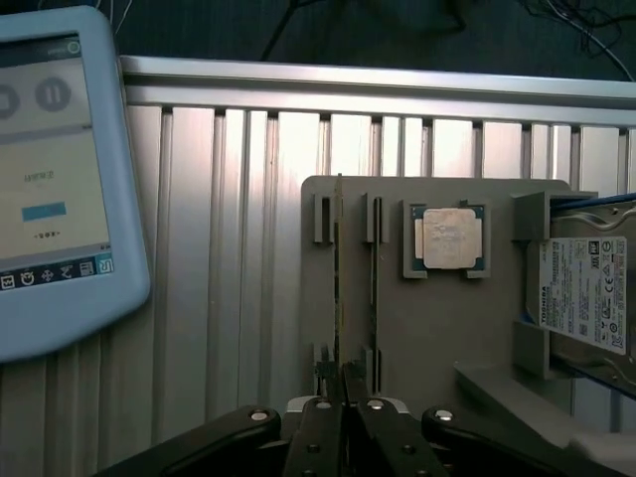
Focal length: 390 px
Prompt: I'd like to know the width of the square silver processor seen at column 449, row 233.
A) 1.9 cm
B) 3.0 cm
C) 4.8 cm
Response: C

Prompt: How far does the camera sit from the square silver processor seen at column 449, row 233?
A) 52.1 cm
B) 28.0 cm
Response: B

